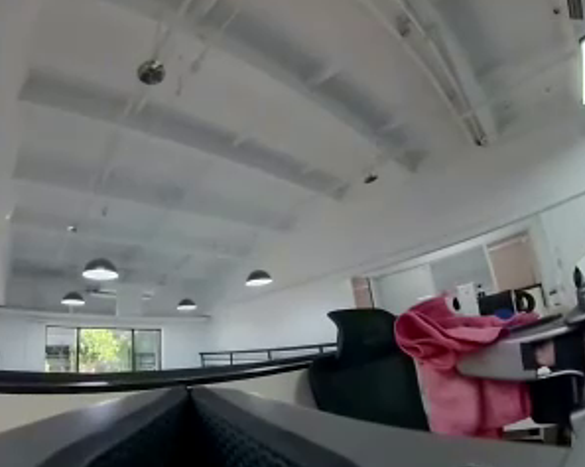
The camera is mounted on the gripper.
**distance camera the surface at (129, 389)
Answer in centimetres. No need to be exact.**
about 46 centimetres

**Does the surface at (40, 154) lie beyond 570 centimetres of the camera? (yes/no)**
no

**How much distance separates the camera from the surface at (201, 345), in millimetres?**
about 6176 millimetres

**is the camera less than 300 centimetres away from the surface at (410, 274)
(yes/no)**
no

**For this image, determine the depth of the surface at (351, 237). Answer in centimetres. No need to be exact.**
about 572 centimetres

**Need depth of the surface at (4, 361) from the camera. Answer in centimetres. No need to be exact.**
about 350 centimetres

